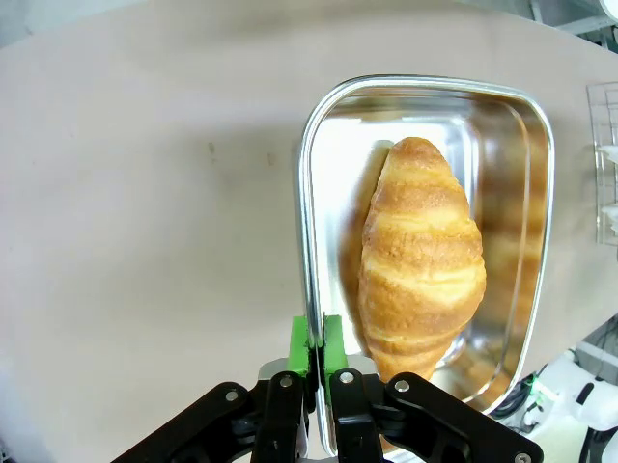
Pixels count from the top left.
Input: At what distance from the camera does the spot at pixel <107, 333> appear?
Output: Approximately 316 millimetres.
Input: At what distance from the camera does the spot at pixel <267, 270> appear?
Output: Approximately 350 millimetres.
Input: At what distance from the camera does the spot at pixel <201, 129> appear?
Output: Approximately 312 millimetres.
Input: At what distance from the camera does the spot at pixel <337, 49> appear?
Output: Approximately 332 millimetres.
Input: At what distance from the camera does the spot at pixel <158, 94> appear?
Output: Approximately 295 millimetres.
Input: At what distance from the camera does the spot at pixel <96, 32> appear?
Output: Approximately 265 millimetres.
